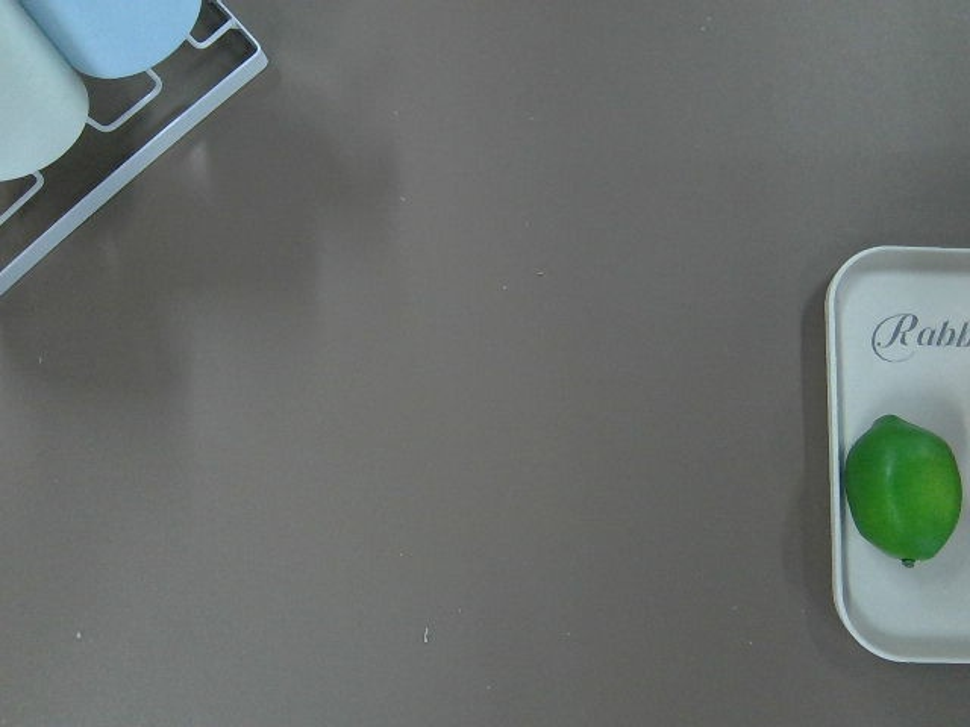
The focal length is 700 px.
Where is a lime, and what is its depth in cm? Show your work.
Pixel: (904, 492)
Edges: (869, 539), (938, 436)
Apparent span = √((938 − 869)² + (539 − 436)²) = 124 px
Actual span ≈ 6.0 cm
Distance = focal length × actual span / apparent span = 700 × 6.0 / 124 = 33.9 cm
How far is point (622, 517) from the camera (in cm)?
38.3
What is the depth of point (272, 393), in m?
0.39
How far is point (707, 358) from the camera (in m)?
0.39
